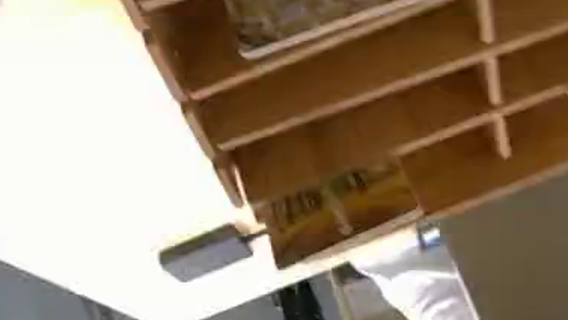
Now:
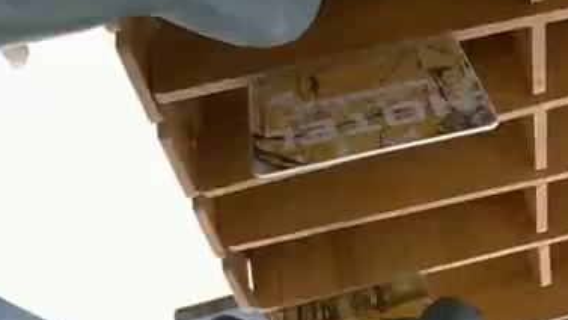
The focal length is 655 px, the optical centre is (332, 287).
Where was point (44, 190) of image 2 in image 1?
[24, 138]
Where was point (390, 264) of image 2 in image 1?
[364, 148]
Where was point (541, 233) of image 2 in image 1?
[496, 104]
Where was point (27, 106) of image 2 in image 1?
[2, 50]
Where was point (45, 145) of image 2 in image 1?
[22, 90]
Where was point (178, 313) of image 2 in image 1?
[162, 255]
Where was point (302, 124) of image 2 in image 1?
[276, 10]
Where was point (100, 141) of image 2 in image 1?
[74, 80]
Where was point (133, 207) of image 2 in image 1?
[110, 147]
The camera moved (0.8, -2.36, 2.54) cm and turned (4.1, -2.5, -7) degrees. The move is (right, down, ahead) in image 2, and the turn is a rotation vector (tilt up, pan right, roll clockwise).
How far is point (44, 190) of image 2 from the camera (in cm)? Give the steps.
Match in image 1: (24, 138)
Lens distortion: small
With the camera's turn undone = (24, 138) rotated by (-4.1, 2.5, 7) degrees = (79, 155)
Disparity in x = 79 - 44 = 35 px
Pixels from centre = 79 - 332 = -253 px
Depth = (focal length · move right - pixels from centre · move ahead) / disparity = (655 · 0.8 - (-253) · 2.54) / 35 = (524 - (-642.62)) / 35 = 1166.62 / 35 = 33.3 cm
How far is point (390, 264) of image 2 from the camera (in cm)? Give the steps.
Match in image 1: (364, 148)
Lens distortion: small
With the camera's turn undone = (364, 148) rotated by (-4.1, 2.5, 7) degrees = (406, 202)
Disparity in y = 202 - 264 = -62 px
Pixels from centre = 202 - 287 = -85 px
Depth = (focal length · move down - pixels from centre · move ahead) / disparity = (655 · (-2.36) - (-85) · 2.54) / (-62) = (-1545.8 - (-215.9)) / (-62) = -1329.9 / (-62) = 21.5 cm
